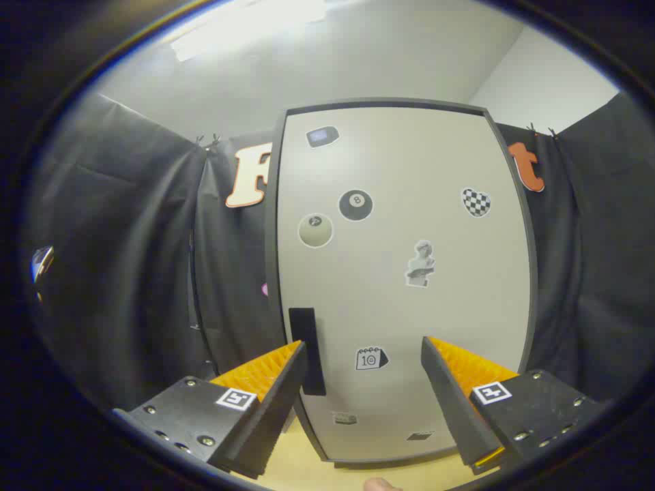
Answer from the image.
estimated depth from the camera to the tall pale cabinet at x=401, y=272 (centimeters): 23.4
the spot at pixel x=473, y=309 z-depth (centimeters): 21.3
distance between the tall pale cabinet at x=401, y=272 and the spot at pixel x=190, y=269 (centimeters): 81.3
